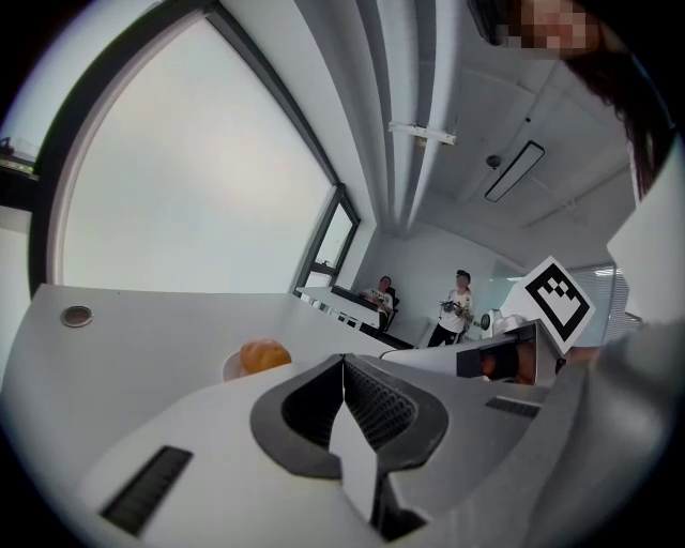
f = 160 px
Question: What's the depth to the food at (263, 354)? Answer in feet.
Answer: 0.7 ft.

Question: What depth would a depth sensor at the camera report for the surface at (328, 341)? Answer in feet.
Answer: 1.6 ft.

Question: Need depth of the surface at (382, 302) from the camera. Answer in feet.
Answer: 8.3 ft.

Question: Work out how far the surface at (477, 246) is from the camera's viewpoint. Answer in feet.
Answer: 8.9 ft.

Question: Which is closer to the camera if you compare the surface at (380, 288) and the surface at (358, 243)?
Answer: The surface at (358, 243).

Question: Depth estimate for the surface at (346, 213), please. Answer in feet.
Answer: 6.2 ft.

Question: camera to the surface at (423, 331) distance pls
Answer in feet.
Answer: 9.4 ft.

